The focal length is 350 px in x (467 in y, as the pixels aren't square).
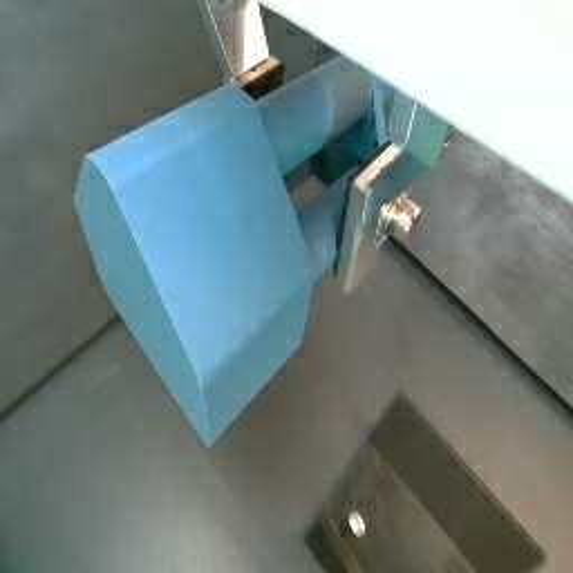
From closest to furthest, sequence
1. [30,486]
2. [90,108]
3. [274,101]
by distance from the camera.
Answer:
1. [274,101]
2. [30,486]
3. [90,108]

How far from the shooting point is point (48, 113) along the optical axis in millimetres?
267

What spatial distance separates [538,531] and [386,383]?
0.454 feet

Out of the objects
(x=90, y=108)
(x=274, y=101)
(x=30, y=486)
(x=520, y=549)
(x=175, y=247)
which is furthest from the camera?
(x=90, y=108)

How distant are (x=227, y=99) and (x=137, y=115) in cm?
23.2

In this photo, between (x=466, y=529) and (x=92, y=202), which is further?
(x=466, y=529)

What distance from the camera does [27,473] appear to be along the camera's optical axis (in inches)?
10.20

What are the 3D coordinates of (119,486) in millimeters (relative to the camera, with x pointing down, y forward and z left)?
(111, 260, 120)

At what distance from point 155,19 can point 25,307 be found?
21.1 cm

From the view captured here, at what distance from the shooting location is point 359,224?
4.94 inches

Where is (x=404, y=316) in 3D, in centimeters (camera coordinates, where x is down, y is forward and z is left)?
(2.1, 34.4, -12.2)

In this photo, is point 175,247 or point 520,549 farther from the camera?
point 520,549

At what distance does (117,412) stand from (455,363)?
0.301 meters

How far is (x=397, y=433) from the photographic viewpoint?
10.66 inches

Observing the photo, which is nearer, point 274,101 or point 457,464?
point 274,101

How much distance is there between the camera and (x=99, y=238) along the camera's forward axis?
0.115 metres

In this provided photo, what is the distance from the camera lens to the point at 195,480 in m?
0.267

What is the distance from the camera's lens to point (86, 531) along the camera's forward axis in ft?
0.810

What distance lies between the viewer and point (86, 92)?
0.920 ft

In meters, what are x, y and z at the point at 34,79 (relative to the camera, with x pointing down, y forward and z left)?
(-0.118, 0.261, 0.185)

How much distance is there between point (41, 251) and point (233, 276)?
0.246m

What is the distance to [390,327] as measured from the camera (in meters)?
0.337

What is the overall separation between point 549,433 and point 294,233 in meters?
0.320
